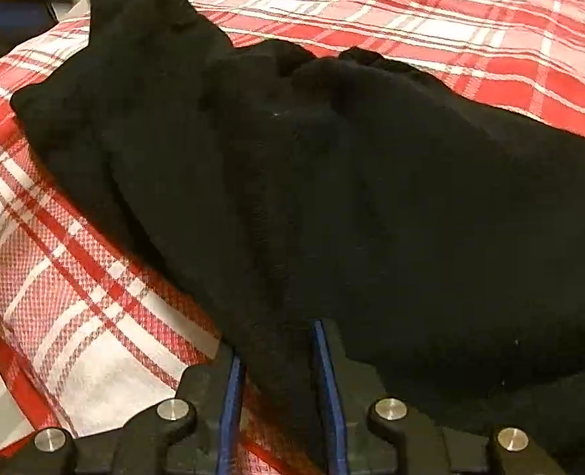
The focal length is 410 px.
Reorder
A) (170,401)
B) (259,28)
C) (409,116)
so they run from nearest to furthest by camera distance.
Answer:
(170,401)
(409,116)
(259,28)

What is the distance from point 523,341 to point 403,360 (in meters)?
0.034

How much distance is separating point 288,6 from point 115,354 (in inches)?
13.30

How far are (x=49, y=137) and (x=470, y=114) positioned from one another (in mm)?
216

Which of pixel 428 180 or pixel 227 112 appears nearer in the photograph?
pixel 428 180

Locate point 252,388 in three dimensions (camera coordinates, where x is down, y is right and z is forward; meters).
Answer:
(0.046, -0.012, 0.118)

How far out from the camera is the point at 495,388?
0.313 feet

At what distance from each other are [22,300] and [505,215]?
201 millimetres

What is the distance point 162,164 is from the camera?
0.160 m

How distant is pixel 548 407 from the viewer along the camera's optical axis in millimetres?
87

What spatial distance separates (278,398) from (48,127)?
0.650 ft

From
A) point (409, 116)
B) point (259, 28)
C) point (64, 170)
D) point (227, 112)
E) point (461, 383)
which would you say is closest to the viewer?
point (461, 383)

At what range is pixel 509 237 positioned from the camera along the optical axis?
111mm

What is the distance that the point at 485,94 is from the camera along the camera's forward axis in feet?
0.623

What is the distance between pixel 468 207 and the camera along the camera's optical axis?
11.9 cm

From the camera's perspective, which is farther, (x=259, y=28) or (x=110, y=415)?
(x=259, y=28)

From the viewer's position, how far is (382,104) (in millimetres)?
147

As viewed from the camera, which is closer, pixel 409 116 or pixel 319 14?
pixel 409 116

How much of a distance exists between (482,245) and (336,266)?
0.146 ft

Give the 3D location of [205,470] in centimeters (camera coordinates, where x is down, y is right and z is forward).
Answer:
(4.2, -1.5, 6.4)

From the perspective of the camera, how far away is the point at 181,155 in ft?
0.526

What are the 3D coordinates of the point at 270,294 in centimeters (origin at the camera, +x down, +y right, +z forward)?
(1.7, -0.6, 11.8)

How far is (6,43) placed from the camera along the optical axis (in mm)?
1252
